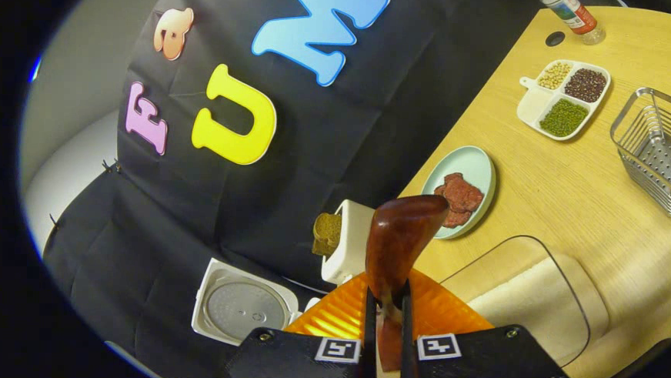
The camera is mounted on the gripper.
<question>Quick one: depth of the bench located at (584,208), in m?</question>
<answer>approx. 0.180 m</answer>
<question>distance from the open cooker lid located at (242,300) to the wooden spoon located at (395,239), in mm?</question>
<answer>approx. 530 mm</answer>
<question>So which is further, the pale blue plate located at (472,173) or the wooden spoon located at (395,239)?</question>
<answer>the pale blue plate</answer>
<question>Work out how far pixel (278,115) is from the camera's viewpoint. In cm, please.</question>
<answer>approx. 70.4 cm</answer>
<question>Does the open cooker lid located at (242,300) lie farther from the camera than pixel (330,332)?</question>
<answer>yes</answer>
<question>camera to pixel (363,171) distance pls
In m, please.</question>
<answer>approx. 0.755 m</answer>
